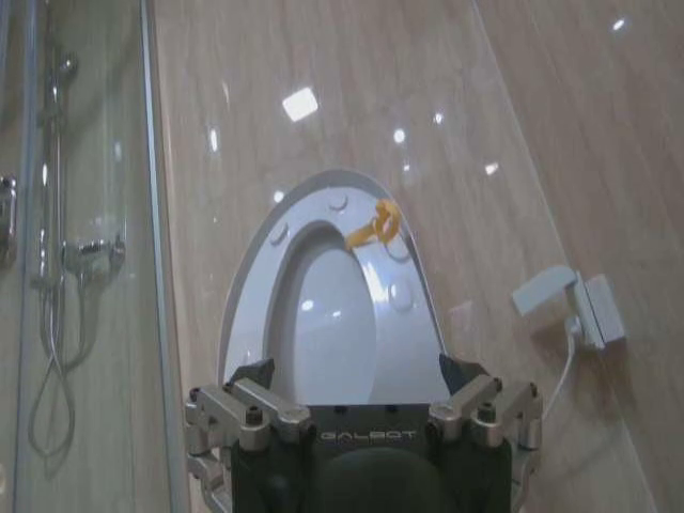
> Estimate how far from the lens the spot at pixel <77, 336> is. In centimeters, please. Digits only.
110.9
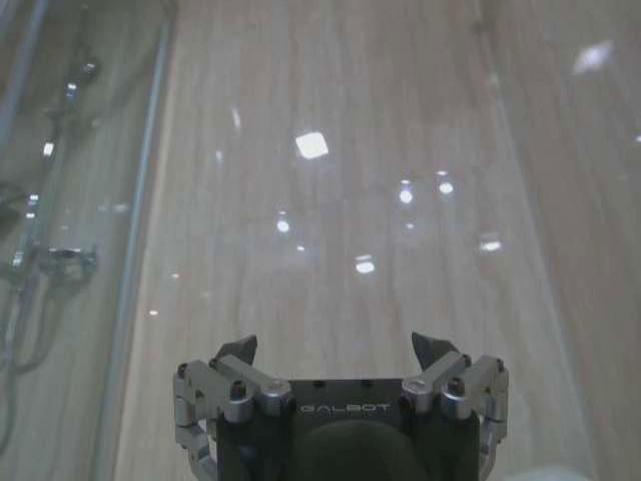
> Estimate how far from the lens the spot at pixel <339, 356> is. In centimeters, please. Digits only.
70.6
